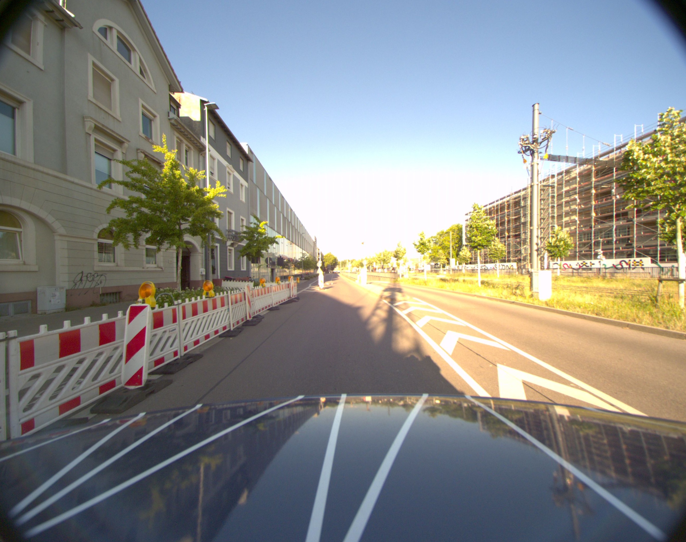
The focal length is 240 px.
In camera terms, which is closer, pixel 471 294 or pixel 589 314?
pixel 589 314

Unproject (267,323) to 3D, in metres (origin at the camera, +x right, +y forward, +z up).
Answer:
(-2.61, 8.14, -1.68)

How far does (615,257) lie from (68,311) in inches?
2462

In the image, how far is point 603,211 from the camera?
1768 inches

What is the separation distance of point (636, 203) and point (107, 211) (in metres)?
20.0

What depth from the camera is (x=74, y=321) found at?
8.03m

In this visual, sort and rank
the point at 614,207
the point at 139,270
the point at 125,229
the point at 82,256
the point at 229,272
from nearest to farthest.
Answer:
1. the point at 125,229
2. the point at 82,256
3. the point at 139,270
4. the point at 229,272
5. the point at 614,207

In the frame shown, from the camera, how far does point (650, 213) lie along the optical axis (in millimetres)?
7294

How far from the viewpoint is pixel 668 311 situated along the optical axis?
630cm

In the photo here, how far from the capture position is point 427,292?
56.8 ft

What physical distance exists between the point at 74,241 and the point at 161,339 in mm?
10213

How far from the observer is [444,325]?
23.2ft

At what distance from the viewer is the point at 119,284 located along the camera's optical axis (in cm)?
1152

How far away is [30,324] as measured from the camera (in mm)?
7551

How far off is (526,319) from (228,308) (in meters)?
8.77

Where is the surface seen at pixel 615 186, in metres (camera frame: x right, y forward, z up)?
(9.00, 7.99, 2.89)

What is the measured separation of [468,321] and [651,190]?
6.63 m

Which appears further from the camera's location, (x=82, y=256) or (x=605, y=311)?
(x=82, y=256)

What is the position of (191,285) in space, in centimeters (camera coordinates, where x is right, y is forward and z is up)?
(-1155, 1817, -91)

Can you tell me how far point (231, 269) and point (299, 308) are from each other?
16230mm

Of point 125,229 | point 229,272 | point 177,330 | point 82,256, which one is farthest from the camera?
point 229,272

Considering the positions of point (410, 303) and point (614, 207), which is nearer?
point (410, 303)

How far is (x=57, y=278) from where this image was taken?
9.03 metres
